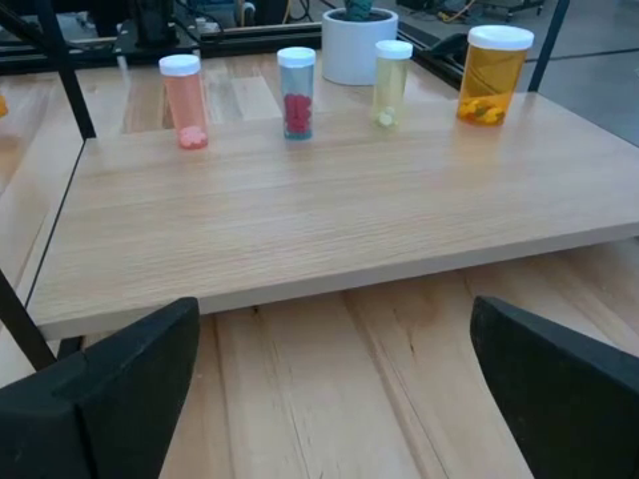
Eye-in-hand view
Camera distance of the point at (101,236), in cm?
25.1
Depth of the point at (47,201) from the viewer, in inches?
14.0
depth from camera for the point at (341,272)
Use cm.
23.8
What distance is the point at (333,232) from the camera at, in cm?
26.3
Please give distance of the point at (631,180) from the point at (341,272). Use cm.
23.4
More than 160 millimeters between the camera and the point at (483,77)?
yes
